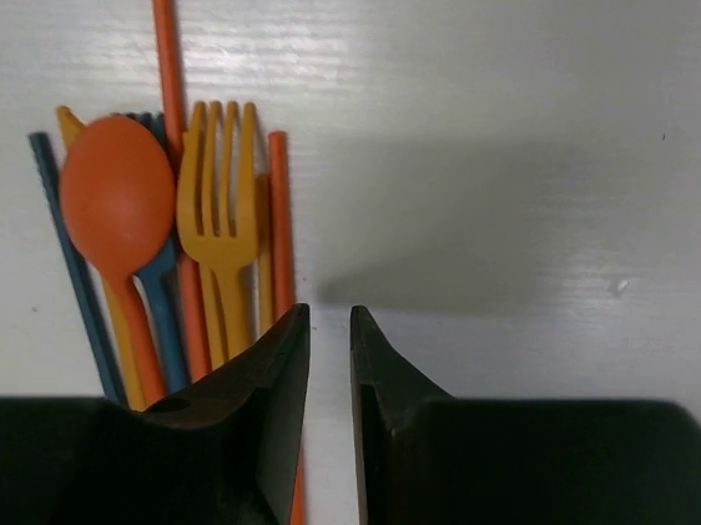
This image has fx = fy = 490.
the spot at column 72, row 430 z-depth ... 32 millimetres
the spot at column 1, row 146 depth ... 150 millimetres
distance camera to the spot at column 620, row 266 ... 146 millimetres
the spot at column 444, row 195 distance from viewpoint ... 142 millimetres
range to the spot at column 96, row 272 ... 164 millimetres
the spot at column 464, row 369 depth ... 165 millimetres
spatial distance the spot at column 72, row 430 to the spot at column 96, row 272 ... 148 millimetres
